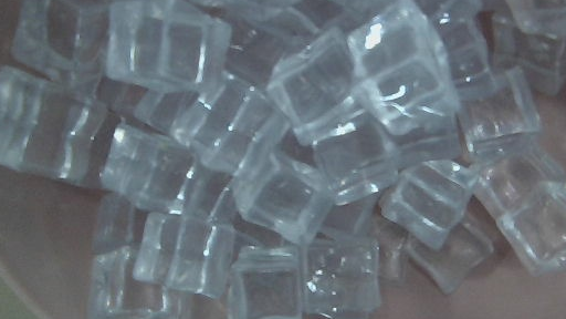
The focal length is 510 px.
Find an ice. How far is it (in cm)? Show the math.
Position in the image: (431, 194)
Edges: (407, 229), (452, 162)
Size in pixels = √((452 − 407)² + (229 − 162)²) = 81 px
True size ≈ 2.7 cm
Depth = focal length × true size / size in pixels = 510 × 2.7 / 81 = 17.0 cm
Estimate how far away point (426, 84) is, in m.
0.12
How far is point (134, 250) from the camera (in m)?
0.17
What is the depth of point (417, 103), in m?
0.12
